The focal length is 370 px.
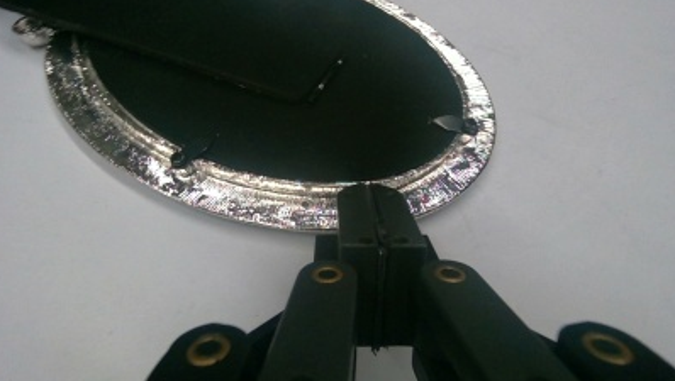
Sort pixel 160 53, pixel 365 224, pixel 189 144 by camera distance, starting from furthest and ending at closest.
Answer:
1. pixel 160 53
2. pixel 189 144
3. pixel 365 224

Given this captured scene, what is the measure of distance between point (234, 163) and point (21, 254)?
6.7 cm

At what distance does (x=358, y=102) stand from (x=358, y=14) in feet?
0.193

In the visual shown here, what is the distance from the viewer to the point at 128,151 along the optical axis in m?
0.103

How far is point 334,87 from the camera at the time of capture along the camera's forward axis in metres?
0.129

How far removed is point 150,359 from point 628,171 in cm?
16.7

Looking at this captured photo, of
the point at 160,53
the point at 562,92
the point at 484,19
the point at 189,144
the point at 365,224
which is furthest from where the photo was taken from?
the point at 484,19

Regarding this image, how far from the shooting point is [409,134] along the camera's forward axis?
11.7 centimetres

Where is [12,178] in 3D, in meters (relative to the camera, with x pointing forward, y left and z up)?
(0.117, 0.104, 0.004)

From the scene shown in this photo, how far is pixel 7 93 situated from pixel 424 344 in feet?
0.544

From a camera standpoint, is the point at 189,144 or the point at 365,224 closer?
the point at 365,224

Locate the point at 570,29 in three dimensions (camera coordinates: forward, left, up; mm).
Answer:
(176, -112, 77)

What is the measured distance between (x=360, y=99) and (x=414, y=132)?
0.023 metres

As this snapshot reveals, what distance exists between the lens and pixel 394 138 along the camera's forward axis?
0.115 meters

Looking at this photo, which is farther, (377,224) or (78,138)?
(78,138)

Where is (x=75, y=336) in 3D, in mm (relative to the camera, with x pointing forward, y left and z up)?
(94, 68, -38)

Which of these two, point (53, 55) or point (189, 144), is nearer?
point (189, 144)

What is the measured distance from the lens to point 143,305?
0.099 m

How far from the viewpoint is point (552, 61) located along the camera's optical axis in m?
0.163

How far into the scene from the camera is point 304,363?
0.153 ft

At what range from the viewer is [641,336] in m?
0.104

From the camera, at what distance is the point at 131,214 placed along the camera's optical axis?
0.113 meters

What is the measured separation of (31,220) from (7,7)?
0.096 meters
